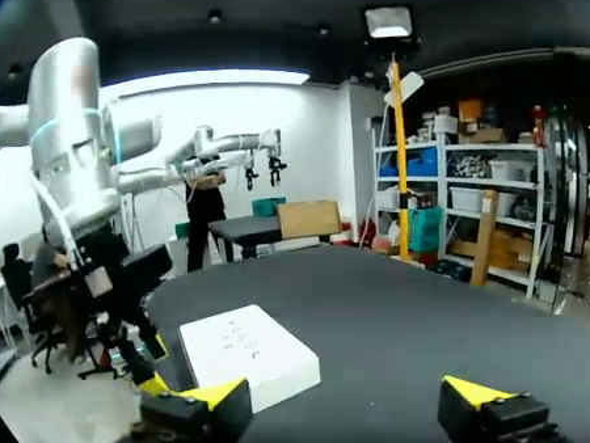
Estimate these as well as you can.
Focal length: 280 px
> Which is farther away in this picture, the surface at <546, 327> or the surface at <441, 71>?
surface at <441, 71>
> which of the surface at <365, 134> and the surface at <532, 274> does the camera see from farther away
surface at <365, 134>
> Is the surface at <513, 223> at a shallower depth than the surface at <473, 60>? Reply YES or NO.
YES
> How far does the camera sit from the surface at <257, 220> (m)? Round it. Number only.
2.1
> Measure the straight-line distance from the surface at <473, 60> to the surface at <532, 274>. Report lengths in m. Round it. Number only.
2.5
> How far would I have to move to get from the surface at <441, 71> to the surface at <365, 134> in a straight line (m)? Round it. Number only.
1.4
